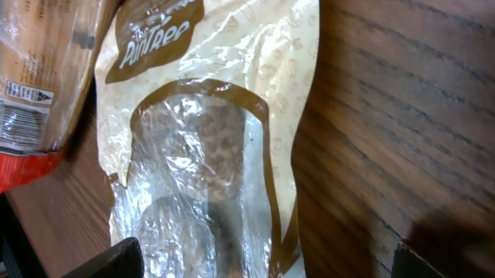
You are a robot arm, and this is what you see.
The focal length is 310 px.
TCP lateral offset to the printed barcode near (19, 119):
Left by 16 centimeters.
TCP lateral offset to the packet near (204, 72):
Left by 2 centimeters.
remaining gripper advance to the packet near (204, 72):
4 centimeters.
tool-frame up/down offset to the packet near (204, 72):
Up by 5 centimeters.
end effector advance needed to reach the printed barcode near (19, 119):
11 centimeters.
